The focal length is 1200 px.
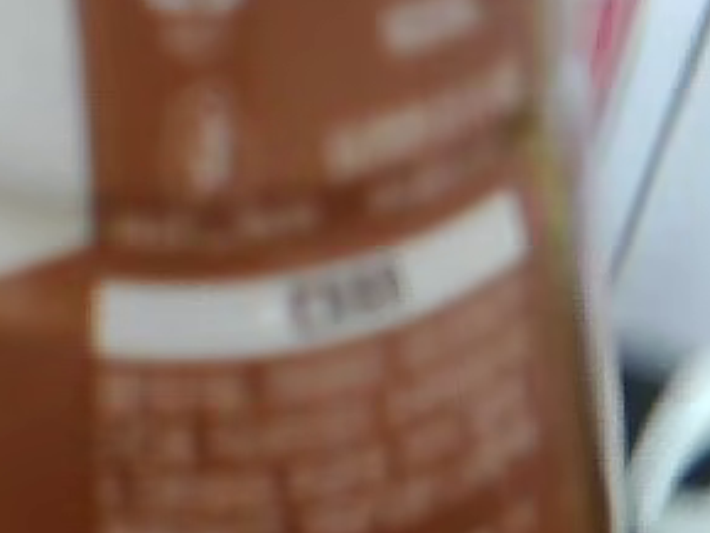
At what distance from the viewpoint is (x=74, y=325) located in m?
0.06

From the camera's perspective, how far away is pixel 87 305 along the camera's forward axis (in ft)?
0.19

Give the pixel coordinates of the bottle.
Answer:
[195, 512]

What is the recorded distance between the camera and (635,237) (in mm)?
459

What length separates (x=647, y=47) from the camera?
421 millimetres
